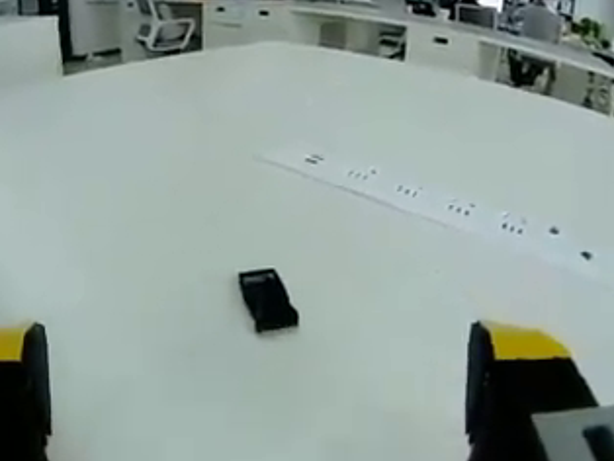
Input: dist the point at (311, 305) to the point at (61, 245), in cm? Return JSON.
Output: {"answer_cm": 15.1}
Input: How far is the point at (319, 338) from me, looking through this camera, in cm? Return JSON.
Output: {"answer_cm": 18.7}
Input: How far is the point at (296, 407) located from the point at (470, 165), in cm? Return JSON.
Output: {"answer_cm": 29.5}
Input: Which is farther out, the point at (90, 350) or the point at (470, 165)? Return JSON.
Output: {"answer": "point at (470, 165)"}
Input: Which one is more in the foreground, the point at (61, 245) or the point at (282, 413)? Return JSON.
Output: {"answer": "point at (282, 413)"}
